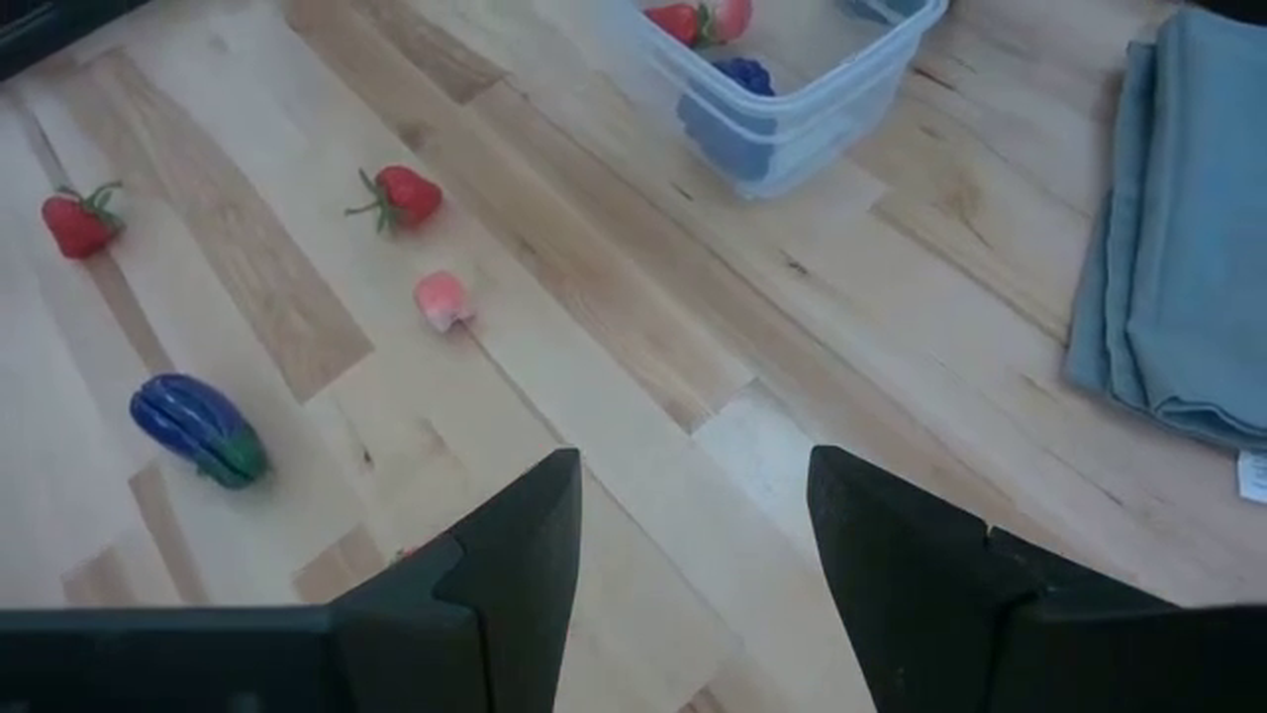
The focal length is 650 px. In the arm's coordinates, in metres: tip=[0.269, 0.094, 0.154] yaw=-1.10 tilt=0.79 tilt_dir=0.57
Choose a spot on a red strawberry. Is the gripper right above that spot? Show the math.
Red strawberry: pixel (406, 195)
Spot straight below the gripper: (703, 579)
Offset right in the picture ≈ -0.152 m
Offset up in the picture ≈ 0.198 m
Picture right, in the arm's axes = (cos(yaw), sin(yaw)) = (cos(-1.10), sin(-1.10)) = (0.454, -0.891)
Picture up, in the arm's axes = (-sin(yaw), cos(yaw)) = (0.891, 0.454)
Move = offset right × picture right + offset up × picture up = -0.152 × (0.454, -0.891) + 0.198 × (0.891, 0.454) = (0.107, 0.225) m
Goal = tip + move = (0.269, 0.094) + (0.107, 0.225) = (0.376, 0.319) m
Distance to move = √(0.107² + 0.225²) = 0.249 m
Lined up (within 0.02 m)? 0.249 ≥ 0.02, so no
